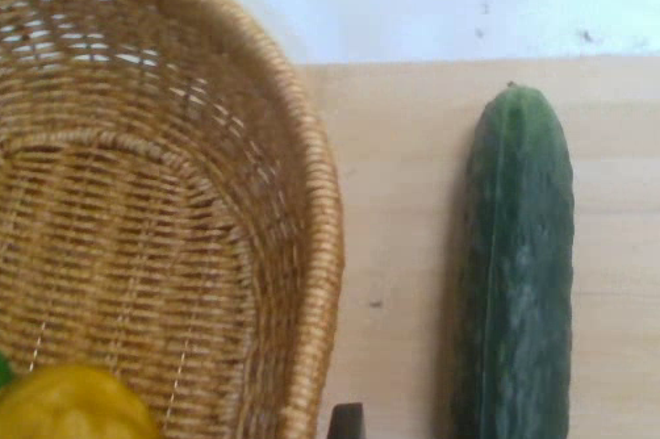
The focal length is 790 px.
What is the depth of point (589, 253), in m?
0.295
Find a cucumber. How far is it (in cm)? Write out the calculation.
Position in the image: (512, 343)
Edges: (455, 317), (569, 322)
Span in the image = sqrt((569 - 455)^2 + (322 - 317)^2) = 114 px
Actual span ≈ 3.8 cm
Distance from the camera = focal length * actual span / span in the image = 790 * 3.8 / 114 = 26.3 cm
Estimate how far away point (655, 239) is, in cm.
29.4
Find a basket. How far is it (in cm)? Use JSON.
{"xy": [155, 203], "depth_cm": 31.6}
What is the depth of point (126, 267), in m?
0.308
